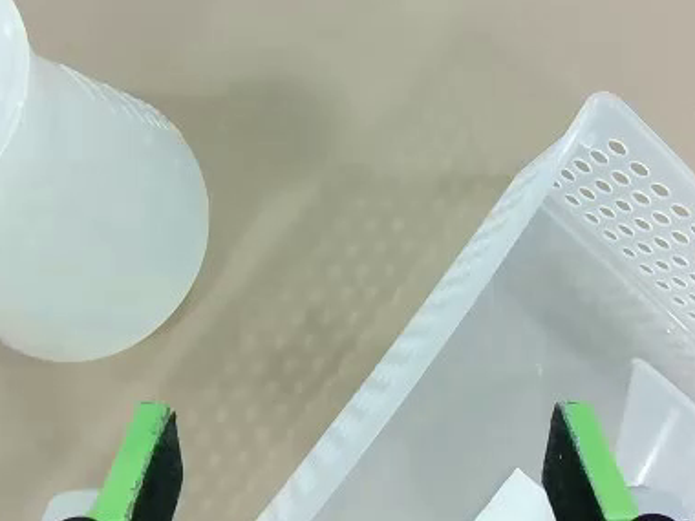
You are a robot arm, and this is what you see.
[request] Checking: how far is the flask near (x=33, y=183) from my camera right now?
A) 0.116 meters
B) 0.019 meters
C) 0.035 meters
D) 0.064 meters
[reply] A
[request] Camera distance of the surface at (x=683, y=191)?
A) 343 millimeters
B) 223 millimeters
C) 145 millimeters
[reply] B
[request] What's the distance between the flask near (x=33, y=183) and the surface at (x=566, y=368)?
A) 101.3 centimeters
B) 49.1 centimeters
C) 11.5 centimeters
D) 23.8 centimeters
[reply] D
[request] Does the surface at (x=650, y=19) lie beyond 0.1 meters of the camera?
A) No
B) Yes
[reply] B
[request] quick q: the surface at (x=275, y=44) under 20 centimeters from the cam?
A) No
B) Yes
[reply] A
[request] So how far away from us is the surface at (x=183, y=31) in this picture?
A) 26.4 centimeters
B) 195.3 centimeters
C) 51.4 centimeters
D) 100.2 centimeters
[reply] A
